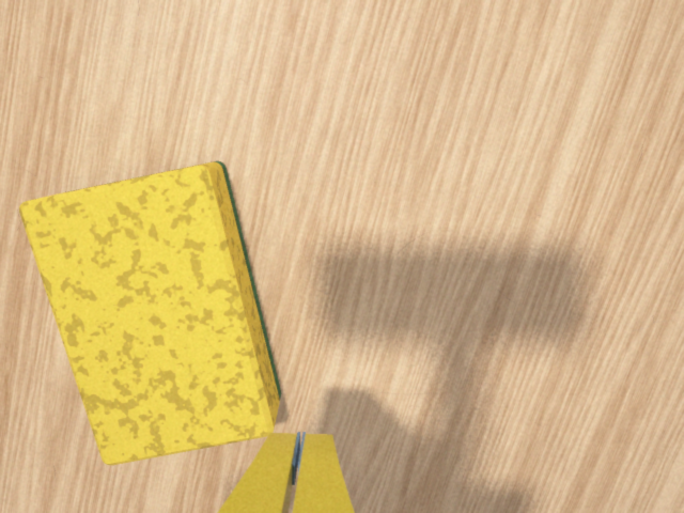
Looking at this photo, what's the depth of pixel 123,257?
7.4 in.

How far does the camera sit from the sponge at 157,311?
7.5 in.

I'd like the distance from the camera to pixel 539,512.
9.7 in.

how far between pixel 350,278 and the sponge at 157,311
2.9 in.

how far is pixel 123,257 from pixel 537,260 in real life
6.1 in.

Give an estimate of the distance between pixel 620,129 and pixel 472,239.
2.7 in.

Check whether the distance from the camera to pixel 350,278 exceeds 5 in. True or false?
True.

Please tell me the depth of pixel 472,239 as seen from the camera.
8.6 in.

